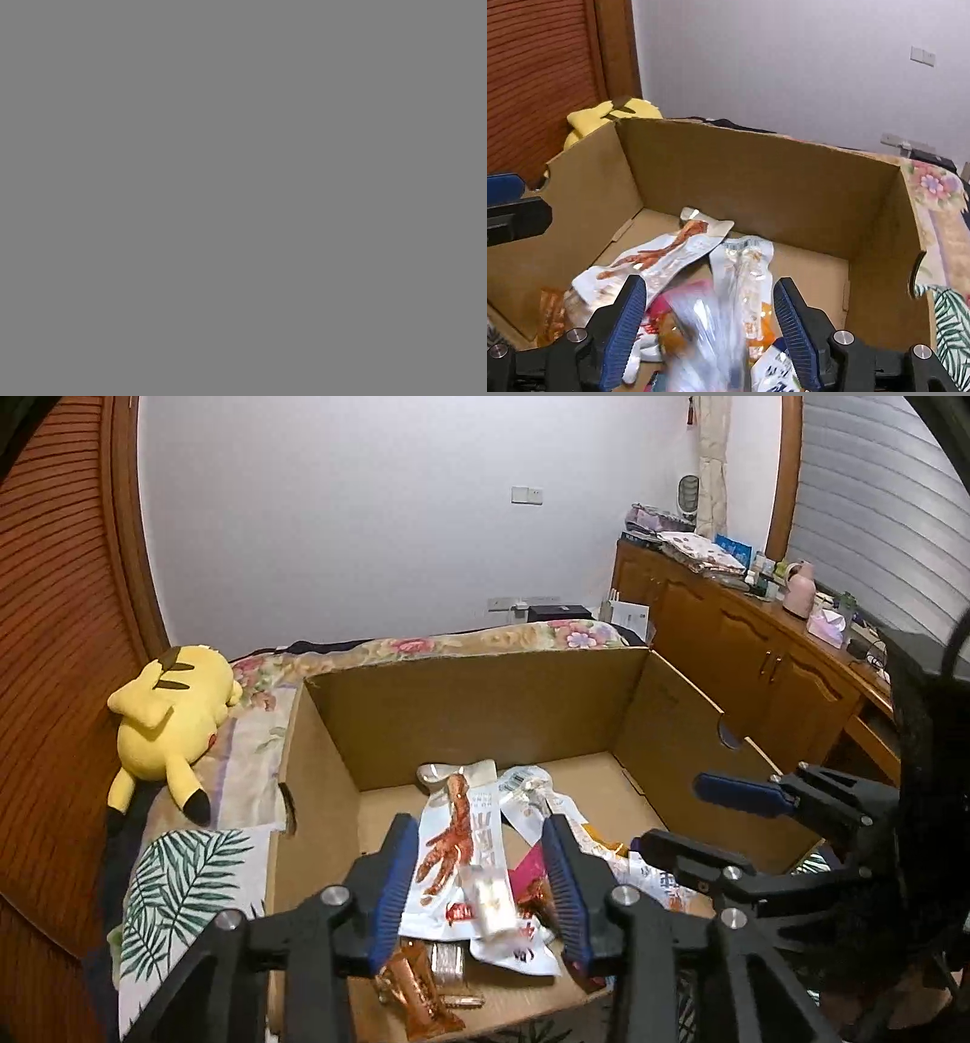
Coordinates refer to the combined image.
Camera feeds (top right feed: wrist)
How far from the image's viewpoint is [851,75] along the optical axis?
5.054 feet

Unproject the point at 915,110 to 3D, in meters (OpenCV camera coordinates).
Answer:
(1.231, -0.572, 1.496)

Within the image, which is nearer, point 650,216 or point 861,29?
point 650,216

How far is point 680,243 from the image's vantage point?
280 millimetres

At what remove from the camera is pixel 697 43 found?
5.698 feet

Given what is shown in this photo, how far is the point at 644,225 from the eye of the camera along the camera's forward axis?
33.7 cm

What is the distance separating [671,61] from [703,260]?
193.6 centimetres

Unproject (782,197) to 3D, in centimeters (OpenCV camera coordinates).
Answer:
(5.5, 0.2, 27.9)

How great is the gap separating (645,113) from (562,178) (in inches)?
32.15

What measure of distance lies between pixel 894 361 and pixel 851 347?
17 mm

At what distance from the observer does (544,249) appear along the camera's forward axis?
22.3cm

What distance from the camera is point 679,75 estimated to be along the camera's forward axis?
6.287 feet

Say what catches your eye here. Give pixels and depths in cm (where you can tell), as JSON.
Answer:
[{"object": "chicken-foot packet", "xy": [653, 260], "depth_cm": 25.1}, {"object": "cardboard box", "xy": [762, 176], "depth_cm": 27.5}, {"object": "silver pouch", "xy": [705, 356]}, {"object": "clear packet", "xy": [744, 271]}]

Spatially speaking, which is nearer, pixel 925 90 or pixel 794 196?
pixel 794 196

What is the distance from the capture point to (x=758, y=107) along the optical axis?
1892 millimetres

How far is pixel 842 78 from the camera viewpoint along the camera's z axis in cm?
156.9

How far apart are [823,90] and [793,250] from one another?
64.84 inches

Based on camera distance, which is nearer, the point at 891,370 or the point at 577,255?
the point at 891,370
